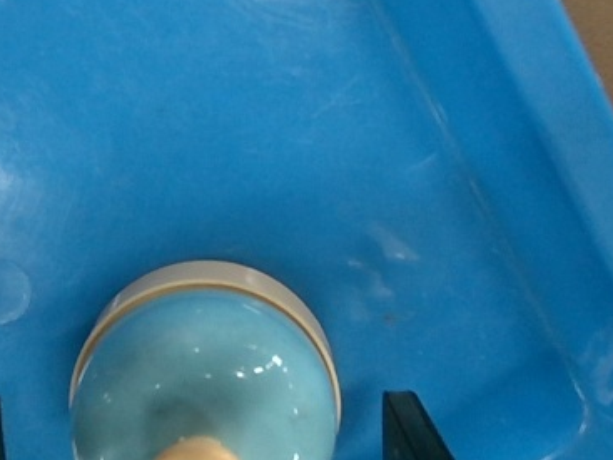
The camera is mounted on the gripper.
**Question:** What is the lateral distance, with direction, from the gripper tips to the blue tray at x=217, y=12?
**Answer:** Right 7mm

